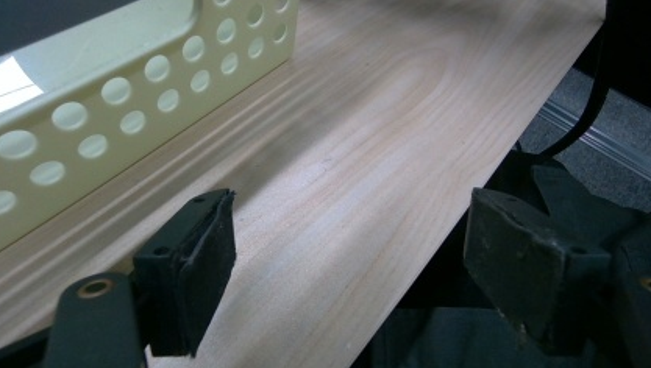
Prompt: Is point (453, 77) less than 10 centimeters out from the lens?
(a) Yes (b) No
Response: b

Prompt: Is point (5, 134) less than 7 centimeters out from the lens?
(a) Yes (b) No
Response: b

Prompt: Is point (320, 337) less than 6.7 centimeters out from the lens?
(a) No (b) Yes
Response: a

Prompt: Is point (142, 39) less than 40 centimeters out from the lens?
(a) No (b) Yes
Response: b

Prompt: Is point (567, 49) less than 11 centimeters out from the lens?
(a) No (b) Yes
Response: a

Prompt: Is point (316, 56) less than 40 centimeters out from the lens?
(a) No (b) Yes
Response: b

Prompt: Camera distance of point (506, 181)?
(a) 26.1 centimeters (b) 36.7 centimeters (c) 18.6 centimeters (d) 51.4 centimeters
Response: a

